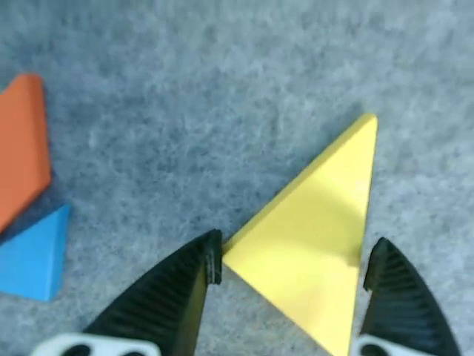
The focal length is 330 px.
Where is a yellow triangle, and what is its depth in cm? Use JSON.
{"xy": [297, 252], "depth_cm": 11.6}
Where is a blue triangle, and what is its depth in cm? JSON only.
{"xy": [32, 257], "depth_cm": 11.2}
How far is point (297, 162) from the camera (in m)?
0.114
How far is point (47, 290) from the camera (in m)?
0.115
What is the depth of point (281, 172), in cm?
11.5
